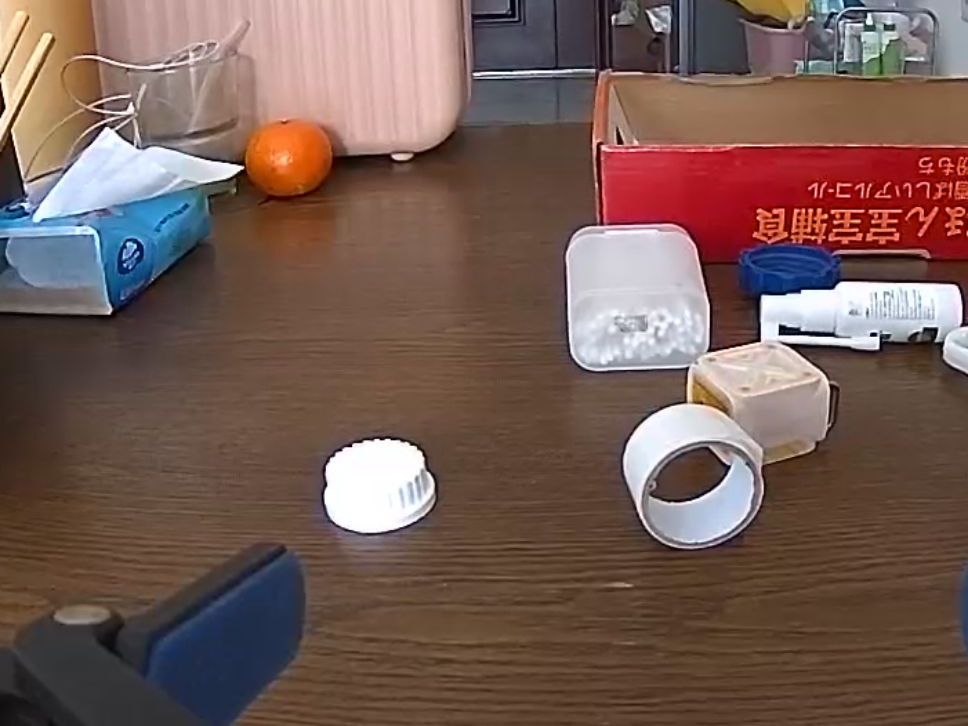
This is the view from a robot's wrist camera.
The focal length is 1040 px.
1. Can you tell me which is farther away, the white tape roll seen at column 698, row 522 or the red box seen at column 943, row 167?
The farther one is the red box.
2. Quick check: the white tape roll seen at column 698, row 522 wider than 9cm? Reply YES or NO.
NO
